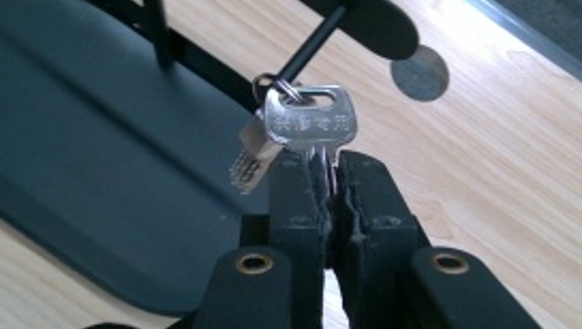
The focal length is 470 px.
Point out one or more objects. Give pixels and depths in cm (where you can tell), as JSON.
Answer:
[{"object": "tray", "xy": [26, 103], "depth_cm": 30.0}, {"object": "silver key", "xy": [311, 129]}]

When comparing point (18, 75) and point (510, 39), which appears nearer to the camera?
point (18, 75)

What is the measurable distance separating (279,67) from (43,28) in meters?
0.164

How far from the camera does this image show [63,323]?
271 mm

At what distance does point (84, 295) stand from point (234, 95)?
160 mm

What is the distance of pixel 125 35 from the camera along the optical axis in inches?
12.81

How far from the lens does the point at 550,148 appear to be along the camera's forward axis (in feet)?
1.213

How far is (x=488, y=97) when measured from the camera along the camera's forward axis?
0.372 metres

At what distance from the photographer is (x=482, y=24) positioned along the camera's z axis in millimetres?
390

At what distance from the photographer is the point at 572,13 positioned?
1.341 m

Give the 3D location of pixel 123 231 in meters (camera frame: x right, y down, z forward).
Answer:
(-0.105, 0.042, 0.290)

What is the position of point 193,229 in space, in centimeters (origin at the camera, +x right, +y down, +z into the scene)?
(-6.3, 4.2, 29.8)

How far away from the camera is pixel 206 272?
293 millimetres

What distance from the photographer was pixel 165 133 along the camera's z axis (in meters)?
0.312

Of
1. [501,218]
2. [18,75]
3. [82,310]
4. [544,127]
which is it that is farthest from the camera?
[544,127]

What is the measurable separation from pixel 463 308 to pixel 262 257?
3.1 cm

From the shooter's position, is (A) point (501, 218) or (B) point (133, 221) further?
(A) point (501, 218)

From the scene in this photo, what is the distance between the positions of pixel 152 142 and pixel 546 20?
1355 mm
